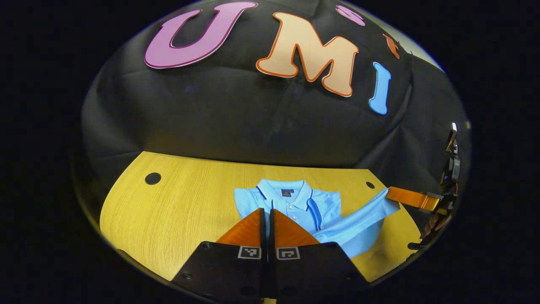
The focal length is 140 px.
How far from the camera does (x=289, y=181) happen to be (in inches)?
15.46

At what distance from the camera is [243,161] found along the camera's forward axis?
1.412ft

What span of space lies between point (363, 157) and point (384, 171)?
0.292 metres

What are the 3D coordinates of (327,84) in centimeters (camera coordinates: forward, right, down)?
(32.1, 17.0, -23.3)

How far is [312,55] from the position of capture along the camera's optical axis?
0.874ft

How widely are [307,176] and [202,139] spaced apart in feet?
1.186

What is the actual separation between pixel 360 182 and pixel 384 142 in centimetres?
32.1

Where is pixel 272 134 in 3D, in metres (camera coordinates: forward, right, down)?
(0.389, 0.009, -0.066)

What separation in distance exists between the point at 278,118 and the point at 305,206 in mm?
275

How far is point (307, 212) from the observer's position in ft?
0.972

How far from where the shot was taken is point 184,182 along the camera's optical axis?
30.0 cm

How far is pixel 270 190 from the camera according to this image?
33.8cm

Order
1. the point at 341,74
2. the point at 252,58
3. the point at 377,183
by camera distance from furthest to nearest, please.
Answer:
1. the point at 377,183
2. the point at 341,74
3. the point at 252,58

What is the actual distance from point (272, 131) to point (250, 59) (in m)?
0.239

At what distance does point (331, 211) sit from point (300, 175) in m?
0.178

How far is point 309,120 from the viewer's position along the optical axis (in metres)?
0.382

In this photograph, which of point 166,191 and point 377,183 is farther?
point 377,183

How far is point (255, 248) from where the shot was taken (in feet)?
0.210

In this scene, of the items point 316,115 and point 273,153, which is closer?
point 316,115

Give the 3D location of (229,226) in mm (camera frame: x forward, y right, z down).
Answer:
(228, -81, 165)

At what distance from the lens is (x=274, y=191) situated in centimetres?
33.8

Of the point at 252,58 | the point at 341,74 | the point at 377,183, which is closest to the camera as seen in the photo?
the point at 252,58

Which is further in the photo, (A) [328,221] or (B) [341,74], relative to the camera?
(B) [341,74]
